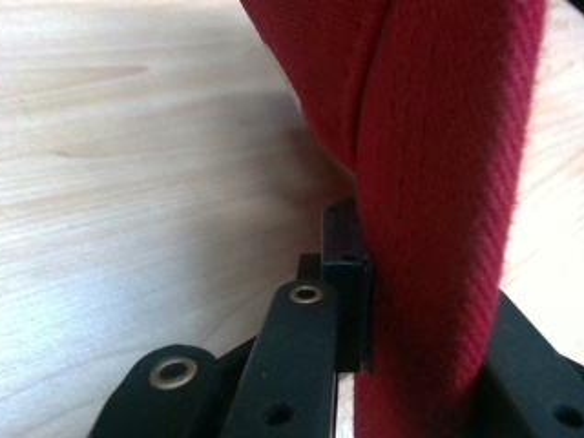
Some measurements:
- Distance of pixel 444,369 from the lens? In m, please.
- 0.063 metres or so.
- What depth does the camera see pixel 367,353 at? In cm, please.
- That's 8.6 centimetres.
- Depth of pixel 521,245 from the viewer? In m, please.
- It's roughly 0.231 metres from the lens.
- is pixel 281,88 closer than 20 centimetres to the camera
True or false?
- False
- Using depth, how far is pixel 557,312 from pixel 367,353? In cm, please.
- That's roughly 18.4 centimetres.
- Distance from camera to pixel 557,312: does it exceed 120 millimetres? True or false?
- True
